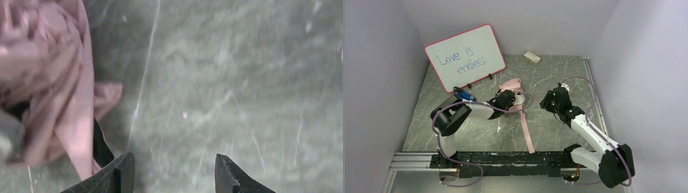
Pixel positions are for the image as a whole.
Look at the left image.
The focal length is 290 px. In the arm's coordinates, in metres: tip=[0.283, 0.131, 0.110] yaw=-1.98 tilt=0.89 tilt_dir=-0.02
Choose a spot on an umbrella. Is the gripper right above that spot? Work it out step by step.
Umbrella: at (29, 51)
Spot straight below the gripper: (232, 139)
Offset right in the image ≈ -0.123 m
Offset up in the image ≈ 0.067 m
Image right, in the arm's axes = (cos(yaw), sin(yaw)) = (cos(-1.98), sin(-1.98)) = (-0.398, -0.917)
Image up, in the arm's axes = (-sin(yaw), cos(yaw)) = (0.917, -0.398)
Move = offset right × image right + offset up × image up = -0.123 × (-0.398, -0.917) + 0.067 × (0.917, -0.398) = (0.110, 0.086) m
Target = tip + move = (0.283, 0.131) + (0.110, 0.086) = (0.393, 0.217) m
Length of the move = √(0.110² + 0.086²) = 0.140 m
Lined up (within 0.02 m)? 0.140 ≥ 0.02, so no
